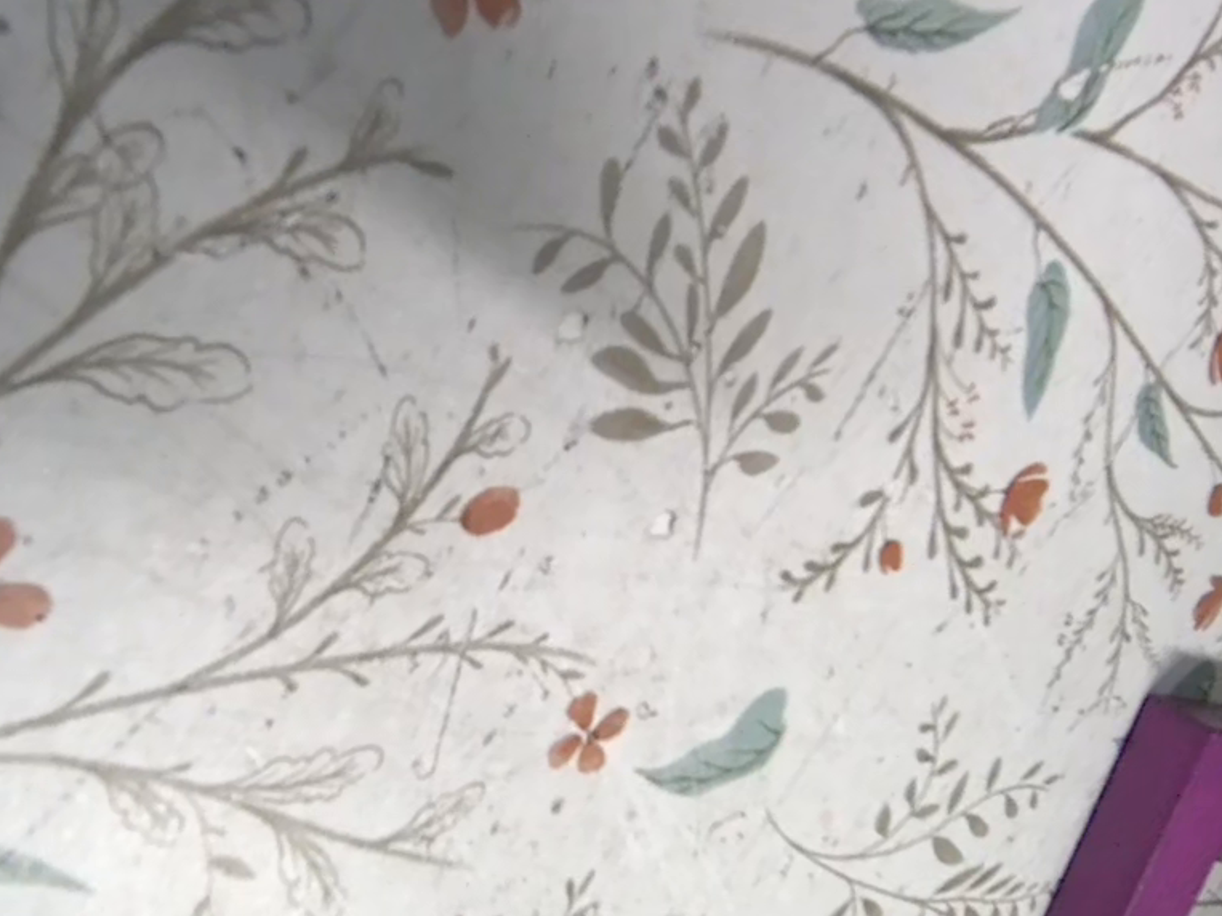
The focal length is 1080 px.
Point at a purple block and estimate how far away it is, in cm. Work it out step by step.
Pixel: (1181, 787)
Endpoints: (1091, 821), (1206, 877)
Span in pixels = sqrt((1206 - 1091)^2 + (877 - 821)^2) = 128 px
Real span: about 2.7 cm
Distance from the camera = focal length * real span / span in pixels = 1080 * 2.7 / 128 = 22.8 cm
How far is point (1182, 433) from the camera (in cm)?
19.7
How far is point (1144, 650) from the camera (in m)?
0.216
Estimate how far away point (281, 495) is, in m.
0.117
